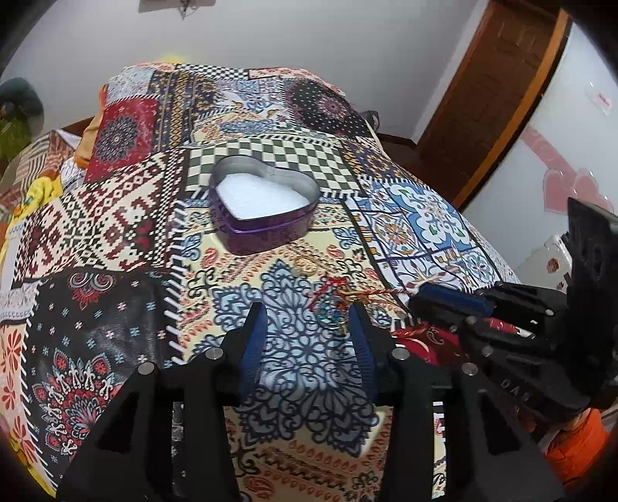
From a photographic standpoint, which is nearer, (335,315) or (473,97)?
(335,315)

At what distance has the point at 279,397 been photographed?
4.20 inches

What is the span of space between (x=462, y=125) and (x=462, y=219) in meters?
1.74

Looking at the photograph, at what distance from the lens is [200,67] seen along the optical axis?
516mm

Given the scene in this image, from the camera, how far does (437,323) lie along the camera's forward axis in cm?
12.8

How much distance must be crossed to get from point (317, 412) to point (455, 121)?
7.036ft

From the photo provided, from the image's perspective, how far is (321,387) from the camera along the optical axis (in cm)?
11.3

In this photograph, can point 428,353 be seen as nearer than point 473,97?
Yes

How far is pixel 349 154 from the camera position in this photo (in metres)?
0.34

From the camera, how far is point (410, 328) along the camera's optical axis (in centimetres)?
15.9

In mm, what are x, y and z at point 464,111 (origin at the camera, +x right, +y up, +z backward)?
(1245, 1102, -1361)

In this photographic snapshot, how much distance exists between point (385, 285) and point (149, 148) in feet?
1.60

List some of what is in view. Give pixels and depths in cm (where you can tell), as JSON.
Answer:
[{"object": "gold ring", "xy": [305, 265]}, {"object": "wooden door", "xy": [498, 77]}, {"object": "purple heart-shaped tin", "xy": [267, 205], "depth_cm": 18.9}]

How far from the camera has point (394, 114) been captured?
167.9cm

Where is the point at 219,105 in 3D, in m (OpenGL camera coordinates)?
(-0.197, 0.316, -0.426)

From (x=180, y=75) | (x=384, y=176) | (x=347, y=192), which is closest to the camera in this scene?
(x=347, y=192)

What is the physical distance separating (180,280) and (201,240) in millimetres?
39

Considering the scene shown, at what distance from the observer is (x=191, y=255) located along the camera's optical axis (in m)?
0.17
